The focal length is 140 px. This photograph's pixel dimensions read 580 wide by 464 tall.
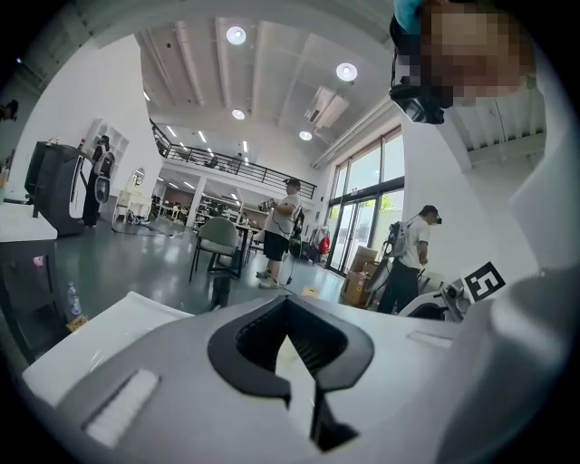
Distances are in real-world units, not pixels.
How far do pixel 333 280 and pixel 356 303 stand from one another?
54.12 inches

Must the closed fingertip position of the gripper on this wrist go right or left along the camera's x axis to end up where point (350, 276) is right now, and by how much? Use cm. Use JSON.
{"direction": "right", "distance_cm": 115.1}

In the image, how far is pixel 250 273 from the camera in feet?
7.46

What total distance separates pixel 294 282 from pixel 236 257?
3.778 ft

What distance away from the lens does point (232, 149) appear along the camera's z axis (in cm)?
685.9

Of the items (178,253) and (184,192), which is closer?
(178,253)

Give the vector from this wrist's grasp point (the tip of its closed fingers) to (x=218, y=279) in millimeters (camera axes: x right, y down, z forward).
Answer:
(-164, 66, 181)

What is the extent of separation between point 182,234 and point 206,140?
6074mm

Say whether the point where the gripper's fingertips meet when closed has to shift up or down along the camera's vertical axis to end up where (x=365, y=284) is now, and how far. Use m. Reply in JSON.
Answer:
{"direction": "down", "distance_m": 0.835}

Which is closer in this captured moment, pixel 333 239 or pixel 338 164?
pixel 333 239

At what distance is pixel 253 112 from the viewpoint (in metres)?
5.34

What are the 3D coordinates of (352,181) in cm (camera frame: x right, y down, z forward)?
(245.9, -172.3, 455.0)

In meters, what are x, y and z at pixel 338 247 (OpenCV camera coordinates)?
(1.797, 0.647, 4.442)

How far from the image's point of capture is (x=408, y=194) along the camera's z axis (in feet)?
6.96

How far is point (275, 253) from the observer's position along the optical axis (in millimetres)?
2021

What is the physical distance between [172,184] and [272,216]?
7.09 metres

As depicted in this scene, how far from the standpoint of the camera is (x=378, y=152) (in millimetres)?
3519

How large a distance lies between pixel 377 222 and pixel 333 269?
2083 mm

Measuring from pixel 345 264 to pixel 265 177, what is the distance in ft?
16.96

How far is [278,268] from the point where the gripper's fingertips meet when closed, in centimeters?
201.4

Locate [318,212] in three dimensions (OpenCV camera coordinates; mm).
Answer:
(1477, -733, 5995)

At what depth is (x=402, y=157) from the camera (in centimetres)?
262.1

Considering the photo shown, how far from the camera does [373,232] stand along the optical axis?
3160 mm

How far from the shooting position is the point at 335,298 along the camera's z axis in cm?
208.3

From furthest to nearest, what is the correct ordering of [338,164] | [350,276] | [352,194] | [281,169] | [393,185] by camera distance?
[281,169], [338,164], [352,194], [393,185], [350,276]

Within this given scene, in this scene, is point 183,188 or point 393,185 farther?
point 183,188

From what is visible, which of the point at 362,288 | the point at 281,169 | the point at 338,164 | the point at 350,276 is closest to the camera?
the point at 362,288
